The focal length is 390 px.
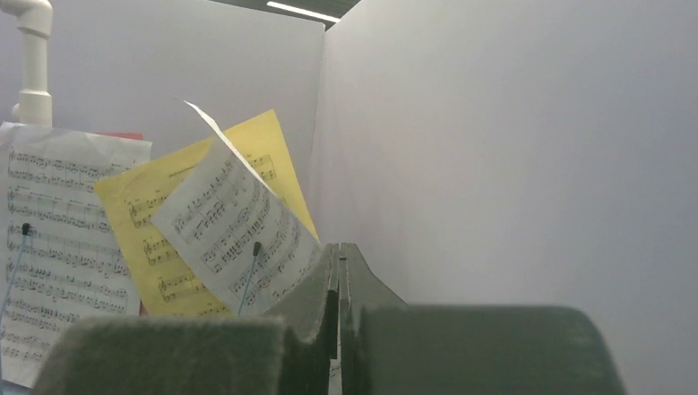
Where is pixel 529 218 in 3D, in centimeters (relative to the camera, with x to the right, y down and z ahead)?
(14.2, 1.7, 30.5)

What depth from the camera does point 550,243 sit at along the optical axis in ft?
0.948

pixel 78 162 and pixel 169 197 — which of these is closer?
pixel 169 197

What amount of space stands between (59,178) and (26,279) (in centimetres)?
13.3

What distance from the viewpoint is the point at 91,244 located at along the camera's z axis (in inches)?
16.43

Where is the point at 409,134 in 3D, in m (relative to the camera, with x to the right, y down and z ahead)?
(0.071, -0.074, 0.460)

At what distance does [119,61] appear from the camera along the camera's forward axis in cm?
64.6

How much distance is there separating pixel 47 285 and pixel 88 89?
1.157 feet

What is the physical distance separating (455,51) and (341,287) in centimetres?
34.8

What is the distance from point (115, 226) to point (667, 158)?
46.6 centimetres

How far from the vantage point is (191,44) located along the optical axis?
2.263ft

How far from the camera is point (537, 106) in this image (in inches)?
11.76

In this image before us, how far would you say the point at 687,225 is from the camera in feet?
0.697

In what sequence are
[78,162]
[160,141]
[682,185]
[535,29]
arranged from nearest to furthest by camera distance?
[682,185] → [535,29] → [78,162] → [160,141]

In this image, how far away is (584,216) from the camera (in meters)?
0.266

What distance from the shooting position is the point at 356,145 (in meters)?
0.605

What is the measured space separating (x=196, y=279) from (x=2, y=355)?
0.895 ft

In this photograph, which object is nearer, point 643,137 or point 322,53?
point 643,137

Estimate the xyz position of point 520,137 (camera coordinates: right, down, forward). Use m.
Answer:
(0.137, -0.048, 0.312)

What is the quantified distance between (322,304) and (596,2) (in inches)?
11.46

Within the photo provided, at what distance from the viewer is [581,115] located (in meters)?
0.269

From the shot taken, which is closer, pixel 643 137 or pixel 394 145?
pixel 643 137

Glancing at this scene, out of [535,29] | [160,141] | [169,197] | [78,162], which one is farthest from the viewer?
[160,141]
